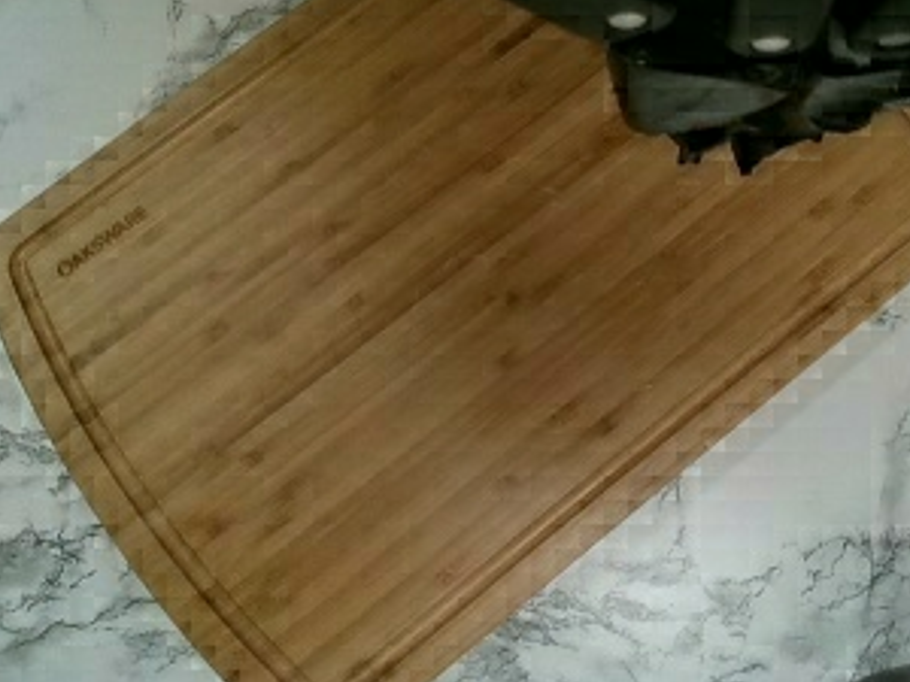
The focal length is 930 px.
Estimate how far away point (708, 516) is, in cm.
42.5
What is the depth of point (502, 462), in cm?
41.8
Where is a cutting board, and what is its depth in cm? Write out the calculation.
Location: (477, 362)
Opposite edges: (274, 26), (658, 488)
Size in the image = √((658 − 274)² + (488 − 26)²) = 601 px
Real size ≈ 29.4 cm
Distance from the camera = focal length × real size ÷ size in the image = 930 × 29.4 ÷ 601 = 45.5 cm
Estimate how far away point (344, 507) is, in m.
0.418
